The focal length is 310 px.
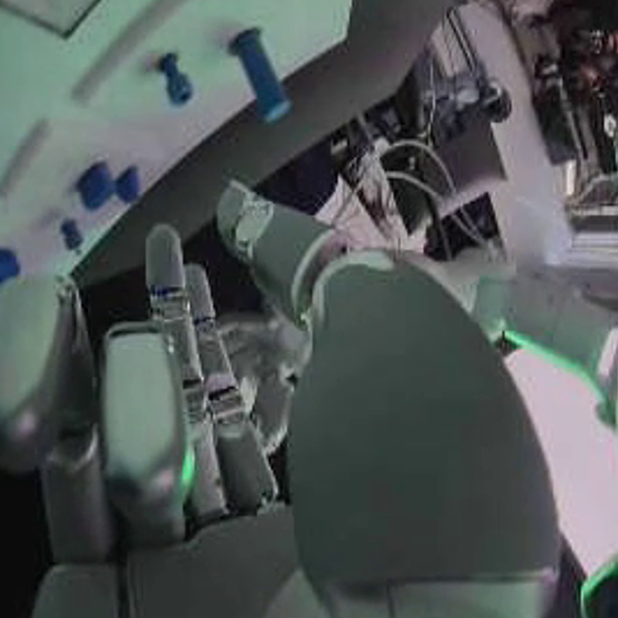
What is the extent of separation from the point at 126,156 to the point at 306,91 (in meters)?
0.218

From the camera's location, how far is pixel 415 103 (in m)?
0.613

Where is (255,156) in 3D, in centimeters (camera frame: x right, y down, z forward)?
(-7.8, -18.4, 44.4)

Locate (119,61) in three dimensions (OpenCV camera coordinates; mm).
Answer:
(-84, -92, 110)

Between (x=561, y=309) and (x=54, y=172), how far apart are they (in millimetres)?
568

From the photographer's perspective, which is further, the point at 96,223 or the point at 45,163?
the point at 96,223

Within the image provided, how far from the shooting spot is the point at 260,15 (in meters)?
0.150

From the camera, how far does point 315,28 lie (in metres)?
0.203

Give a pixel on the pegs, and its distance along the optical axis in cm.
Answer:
[258, 75], 15.8 cm

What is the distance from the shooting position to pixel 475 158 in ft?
4.399

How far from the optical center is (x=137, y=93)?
140mm

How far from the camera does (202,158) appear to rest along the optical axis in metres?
0.315

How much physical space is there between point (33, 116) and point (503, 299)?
54.7cm

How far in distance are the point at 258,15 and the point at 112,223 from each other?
23.8 centimetres

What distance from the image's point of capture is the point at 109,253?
375 mm

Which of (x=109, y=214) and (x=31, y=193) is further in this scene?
(x=109, y=214)

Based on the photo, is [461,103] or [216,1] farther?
[461,103]

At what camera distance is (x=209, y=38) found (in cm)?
13.9
